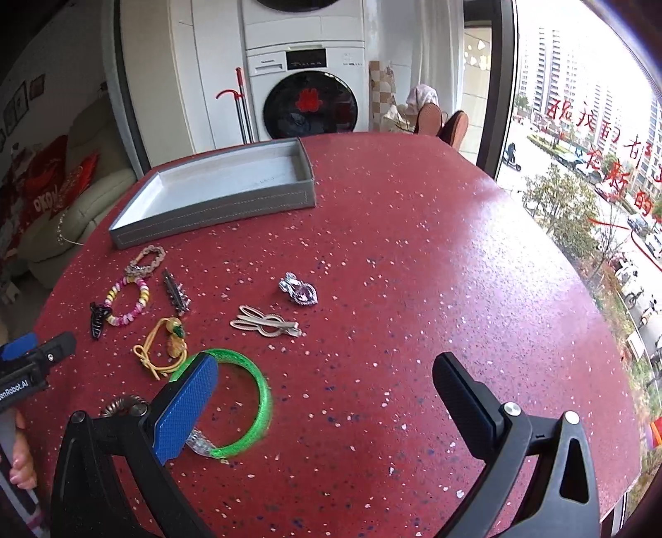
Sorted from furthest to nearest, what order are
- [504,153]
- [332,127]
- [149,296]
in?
[332,127] > [504,153] > [149,296]

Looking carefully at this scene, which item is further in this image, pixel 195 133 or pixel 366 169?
pixel 195 133

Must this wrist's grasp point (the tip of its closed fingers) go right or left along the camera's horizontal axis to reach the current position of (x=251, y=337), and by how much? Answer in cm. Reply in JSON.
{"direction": "left", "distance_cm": 5.6}

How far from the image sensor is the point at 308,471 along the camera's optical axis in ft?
0.39

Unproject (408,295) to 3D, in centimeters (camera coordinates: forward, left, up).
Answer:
(20.1, -7.0, -1.0)

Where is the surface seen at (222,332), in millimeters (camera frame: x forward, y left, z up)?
(186, 79, -39)

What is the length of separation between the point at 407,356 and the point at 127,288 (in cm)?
29.0

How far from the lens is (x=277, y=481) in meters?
0.11

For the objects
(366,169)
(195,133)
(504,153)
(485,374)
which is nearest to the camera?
(485,374)

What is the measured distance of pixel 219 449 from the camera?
0.374 feet

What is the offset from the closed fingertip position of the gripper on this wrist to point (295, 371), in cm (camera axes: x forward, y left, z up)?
(3.4, 2.0, -2.3)

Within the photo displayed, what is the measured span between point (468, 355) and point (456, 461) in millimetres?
78

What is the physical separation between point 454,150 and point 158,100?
1.17m

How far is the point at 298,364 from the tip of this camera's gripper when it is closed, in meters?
0.05

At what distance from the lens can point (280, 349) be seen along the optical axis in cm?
17.5

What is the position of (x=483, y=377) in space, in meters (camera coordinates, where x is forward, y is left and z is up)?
(0.146, -0.114, -0.068)

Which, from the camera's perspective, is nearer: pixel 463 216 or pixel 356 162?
pixel 463 216

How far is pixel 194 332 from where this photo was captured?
0.612 ft

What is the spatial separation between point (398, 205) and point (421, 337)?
183 millimetres

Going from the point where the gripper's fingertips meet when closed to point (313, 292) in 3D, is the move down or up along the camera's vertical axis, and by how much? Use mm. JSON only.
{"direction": "up", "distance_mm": 29}

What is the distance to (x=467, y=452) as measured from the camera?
0.11 metres

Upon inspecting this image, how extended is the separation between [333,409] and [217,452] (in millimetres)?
76

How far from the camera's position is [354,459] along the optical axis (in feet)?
0.40

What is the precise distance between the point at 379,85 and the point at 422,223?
4.265 feet

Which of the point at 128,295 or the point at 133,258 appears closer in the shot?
the point at 128,295

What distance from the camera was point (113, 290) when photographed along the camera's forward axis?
217mm

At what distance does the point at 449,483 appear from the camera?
3.99 inches
